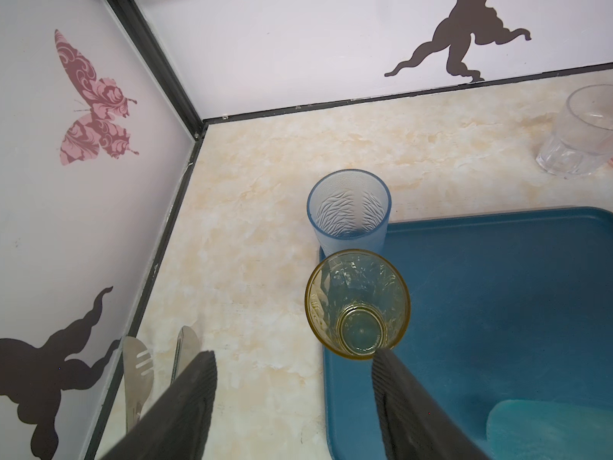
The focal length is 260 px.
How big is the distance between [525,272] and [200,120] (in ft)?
2.247

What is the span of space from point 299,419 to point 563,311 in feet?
1.049

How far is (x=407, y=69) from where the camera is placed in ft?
1.741

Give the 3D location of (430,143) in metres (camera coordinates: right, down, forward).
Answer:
(0.217, -0.143, 0.463)

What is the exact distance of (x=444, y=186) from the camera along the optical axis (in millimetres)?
418

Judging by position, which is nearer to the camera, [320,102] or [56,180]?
[56,180]

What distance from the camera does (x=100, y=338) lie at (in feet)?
1.290

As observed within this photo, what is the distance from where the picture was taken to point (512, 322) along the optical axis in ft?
1.027

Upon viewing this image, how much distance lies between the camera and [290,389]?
0.318m

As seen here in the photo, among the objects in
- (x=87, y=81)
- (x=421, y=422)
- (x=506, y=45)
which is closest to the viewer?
(x=421, y=422)

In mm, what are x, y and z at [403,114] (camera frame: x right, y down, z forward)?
(188, -213, 508)

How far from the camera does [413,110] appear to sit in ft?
1.669

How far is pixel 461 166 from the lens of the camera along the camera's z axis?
1.413 feet

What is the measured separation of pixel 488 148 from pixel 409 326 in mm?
314

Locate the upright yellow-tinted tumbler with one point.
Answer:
(357, 307)

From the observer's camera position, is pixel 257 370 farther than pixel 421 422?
Yes

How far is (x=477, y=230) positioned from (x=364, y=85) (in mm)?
365

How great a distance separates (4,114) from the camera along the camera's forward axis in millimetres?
278
